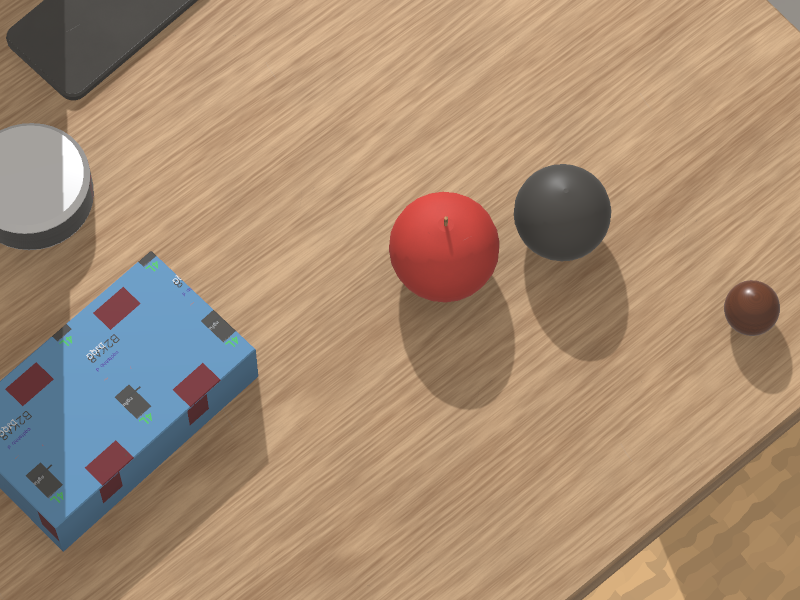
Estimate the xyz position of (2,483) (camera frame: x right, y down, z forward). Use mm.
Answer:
(-260, 120, 1659)

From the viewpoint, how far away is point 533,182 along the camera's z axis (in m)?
1.718

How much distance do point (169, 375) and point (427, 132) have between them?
273 millimetres

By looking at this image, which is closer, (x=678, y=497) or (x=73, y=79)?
(x=678, y=497)

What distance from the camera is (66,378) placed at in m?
1.664

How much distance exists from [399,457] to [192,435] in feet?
0.458

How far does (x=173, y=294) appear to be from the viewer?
1690mm

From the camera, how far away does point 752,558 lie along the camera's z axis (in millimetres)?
2489

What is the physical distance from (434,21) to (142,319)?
32.8 cm

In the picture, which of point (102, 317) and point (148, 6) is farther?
point (148, 6)

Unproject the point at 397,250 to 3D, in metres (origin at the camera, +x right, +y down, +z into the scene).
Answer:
(-0.002, -0.033, 1.702)

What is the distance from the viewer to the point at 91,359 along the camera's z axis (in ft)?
5.478

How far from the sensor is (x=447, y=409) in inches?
67.33

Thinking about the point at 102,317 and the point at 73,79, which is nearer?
the point at 102,317

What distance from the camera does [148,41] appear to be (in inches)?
71.70

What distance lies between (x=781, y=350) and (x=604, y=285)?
0.129 m

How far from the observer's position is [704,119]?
180.4 cm
